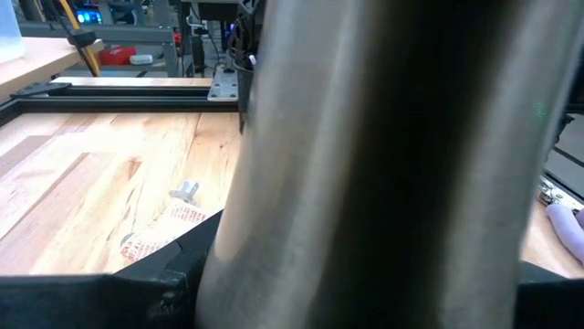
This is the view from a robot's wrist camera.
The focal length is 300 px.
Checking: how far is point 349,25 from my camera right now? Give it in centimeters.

4.6 cm.

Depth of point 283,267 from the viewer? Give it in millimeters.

56 mm.

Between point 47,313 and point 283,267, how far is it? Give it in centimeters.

3.5 cm.

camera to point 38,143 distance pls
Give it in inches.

12.4 in.

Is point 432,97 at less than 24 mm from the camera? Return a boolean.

False

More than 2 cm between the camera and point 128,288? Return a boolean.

True

